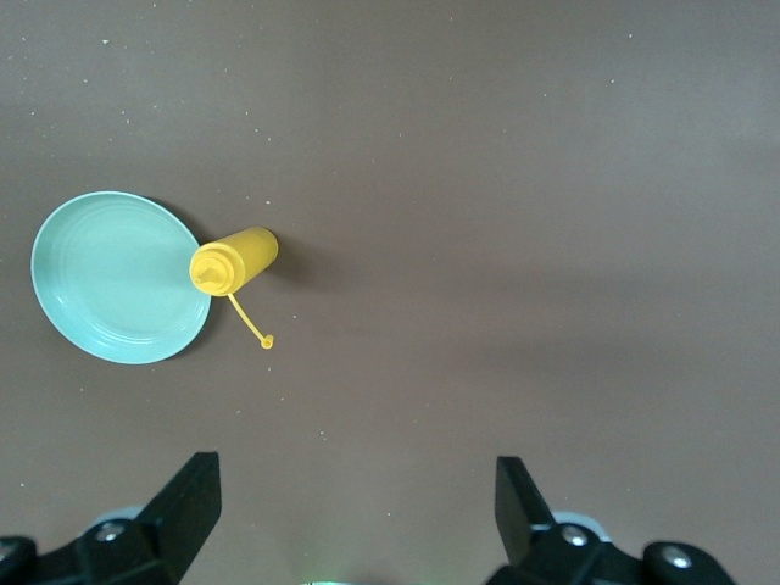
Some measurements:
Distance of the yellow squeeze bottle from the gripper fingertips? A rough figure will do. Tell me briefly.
About 28 cm from the yellow squeeze bottle.
